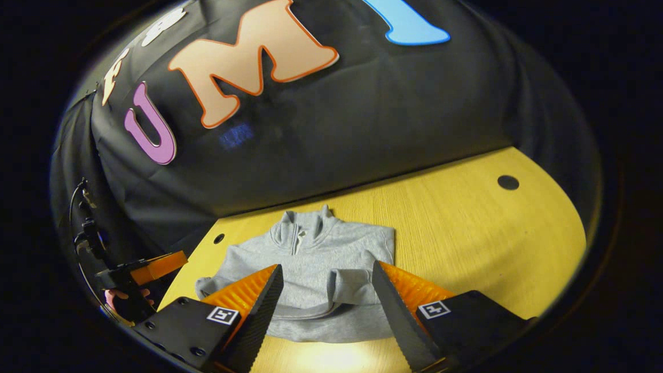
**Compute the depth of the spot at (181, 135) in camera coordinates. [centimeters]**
38.9 cm.

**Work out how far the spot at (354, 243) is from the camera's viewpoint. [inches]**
11.8 in.

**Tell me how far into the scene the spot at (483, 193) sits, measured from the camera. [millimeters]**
281 mm.

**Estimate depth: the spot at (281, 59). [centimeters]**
30.8 cm.

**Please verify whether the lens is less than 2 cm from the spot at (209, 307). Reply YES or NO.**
NO.

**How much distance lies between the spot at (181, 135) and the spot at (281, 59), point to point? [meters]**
0.373 m.

